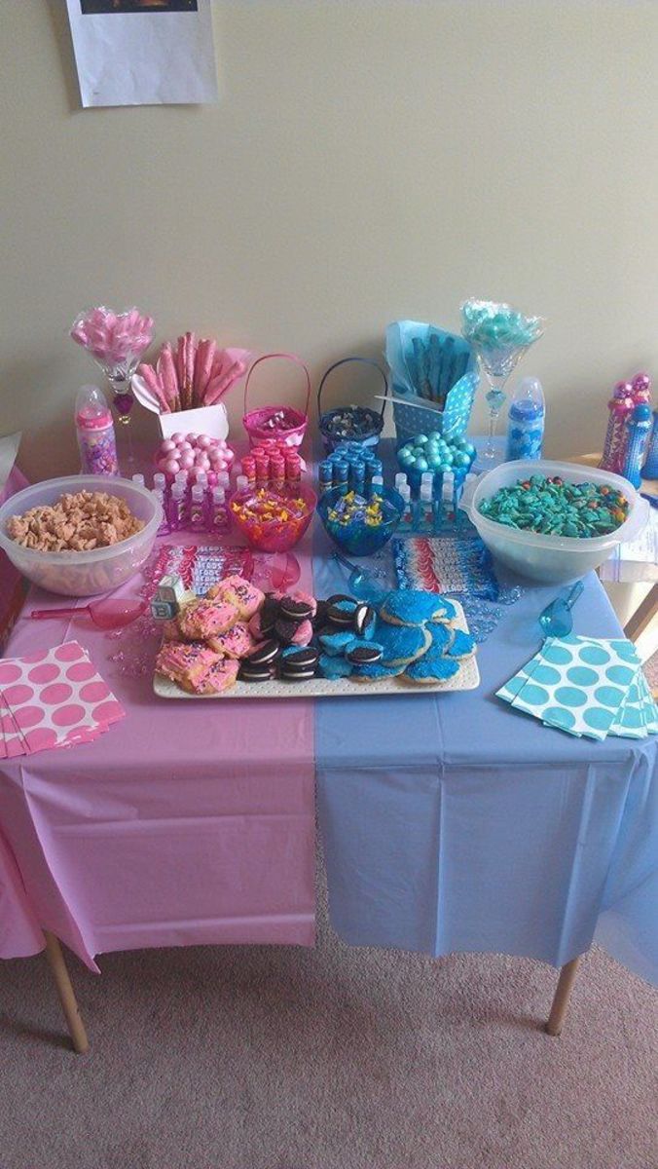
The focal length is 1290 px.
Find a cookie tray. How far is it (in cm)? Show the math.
Position in the image: (331, 685)
Edges: (158, 697), (478, 671)
Size in pixels = sqrt((478 - 158)^2 + (697 - 671)^2) = 321 px
Physical size: about 41.6 cm
Distance from the camera = focal length * physical size / size in pixels = 1290 * 41.6 / 321 = 167.2 cm
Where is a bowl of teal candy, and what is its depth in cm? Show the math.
Position in the image: (553, 518)
Edges: (461, 507), (646, 518)
Size in pixels = sqrt((646 - 461)^2 + (518 - 507)^2) = 185 px
Physical size: about 26.8 cm
Distance from the camera = focal length * physical size / size in pixels = 1290 * 26.8 / 185 = 186.9 cm
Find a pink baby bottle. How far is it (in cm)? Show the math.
Position in the image: (94, 433)
Edges: (88, 386), (102, 473)
Size in pixels = sqrt((102 - 88)^2 + (473 - 386)^2) = 88 px
Physical size: about 13.9 cm
Distance from the camera = focal length * physical size / size in pixels = 1290 * 13.9 / 88 = 203.8 cm
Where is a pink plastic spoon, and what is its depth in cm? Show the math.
Position in the image: (100, 612)
Edges: (29, 615), (145, 608)
Size in pixels = sqrt((145 - 29)^2 + (615 - 608)^2) = 116 px
Physical size: about 16.4 cm
Distance from the camera = focal length * physical size / size in pixels = 1290 * 16.4 / 116 = 182.4 cm
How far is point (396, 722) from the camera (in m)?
1.65
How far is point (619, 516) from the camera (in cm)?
186.1
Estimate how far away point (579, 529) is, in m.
1.83
